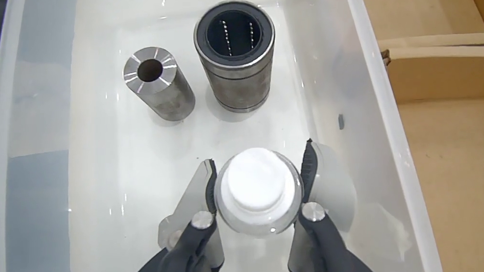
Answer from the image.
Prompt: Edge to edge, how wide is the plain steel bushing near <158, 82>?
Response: Somewhere near 3.4 cm.

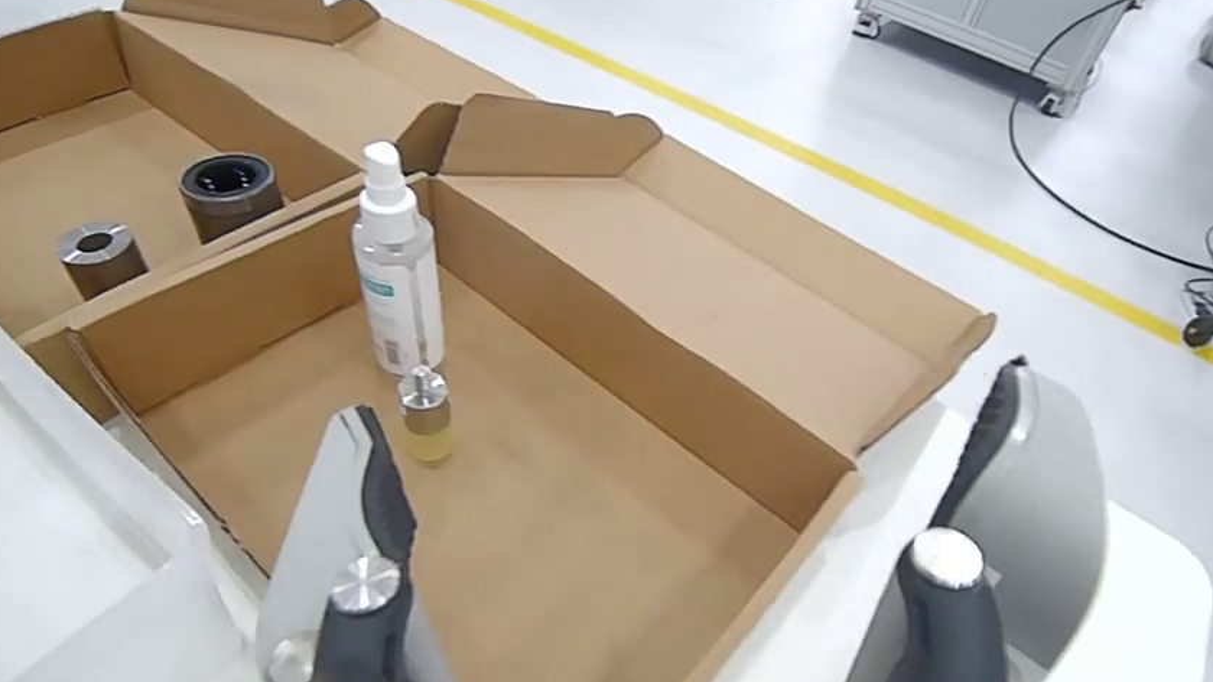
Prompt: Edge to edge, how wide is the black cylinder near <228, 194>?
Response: Somewhere near 5.0 cm.

